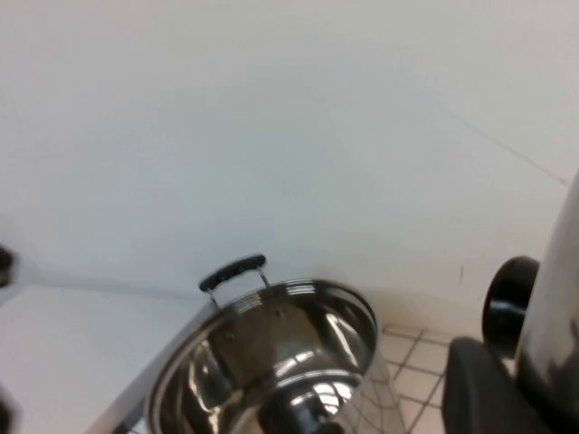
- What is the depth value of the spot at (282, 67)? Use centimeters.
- 55.6 cm
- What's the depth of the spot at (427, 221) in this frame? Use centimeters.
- 56.4 cm
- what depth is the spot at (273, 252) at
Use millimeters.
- 737 mm
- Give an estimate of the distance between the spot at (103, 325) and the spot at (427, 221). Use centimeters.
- 62.6 cm
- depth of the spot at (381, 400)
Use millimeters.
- 480 mm
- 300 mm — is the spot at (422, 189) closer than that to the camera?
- no
